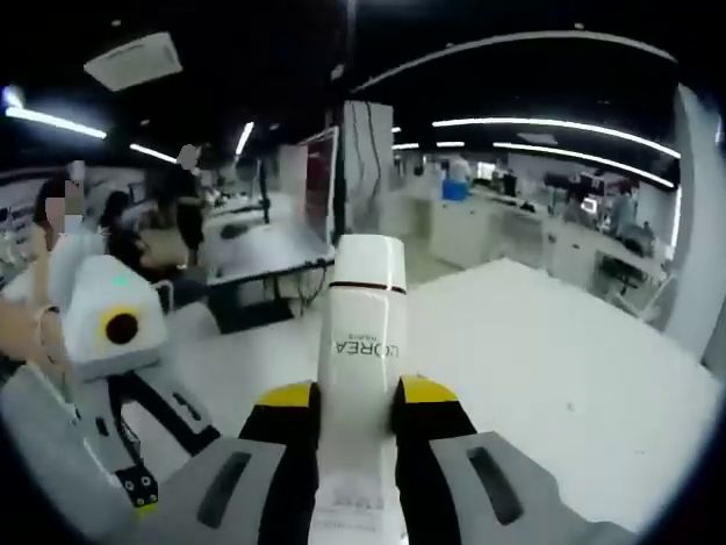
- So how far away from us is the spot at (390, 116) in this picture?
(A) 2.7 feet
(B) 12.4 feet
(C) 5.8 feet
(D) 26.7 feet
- B
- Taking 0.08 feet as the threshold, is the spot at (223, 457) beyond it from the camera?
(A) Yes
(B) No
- A
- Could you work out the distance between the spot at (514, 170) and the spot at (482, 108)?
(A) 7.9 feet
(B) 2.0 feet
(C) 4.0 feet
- C
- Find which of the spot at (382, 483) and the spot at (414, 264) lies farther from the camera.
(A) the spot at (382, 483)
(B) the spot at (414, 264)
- B
